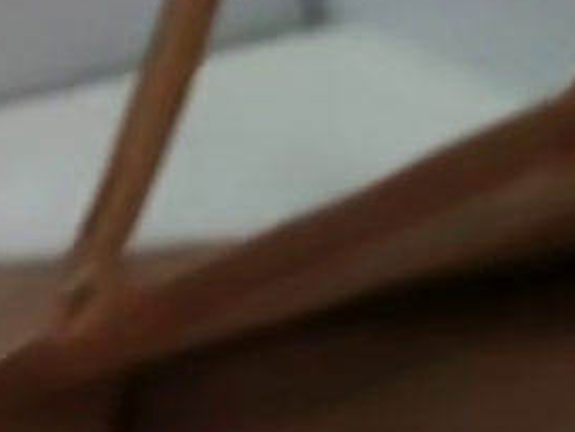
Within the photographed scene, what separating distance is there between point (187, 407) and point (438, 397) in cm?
8.7

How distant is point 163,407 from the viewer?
17.91 inches

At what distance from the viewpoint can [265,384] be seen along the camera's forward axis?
1.520 ft

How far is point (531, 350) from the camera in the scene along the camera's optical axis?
45.7 cm

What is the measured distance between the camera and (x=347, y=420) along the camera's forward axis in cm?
43.6

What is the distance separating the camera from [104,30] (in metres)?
0.919

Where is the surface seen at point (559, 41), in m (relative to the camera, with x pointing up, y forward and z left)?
(0.091, 0.670, -0.141)

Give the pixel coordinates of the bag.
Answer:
[442, 418]

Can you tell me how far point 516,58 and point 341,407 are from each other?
32.6cm

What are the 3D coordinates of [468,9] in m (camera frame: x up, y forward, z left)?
(0.119, 0.739, -0.104)

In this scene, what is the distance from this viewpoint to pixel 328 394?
17.76 inches

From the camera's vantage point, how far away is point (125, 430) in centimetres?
44.3

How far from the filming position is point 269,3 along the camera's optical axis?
0.949 metres
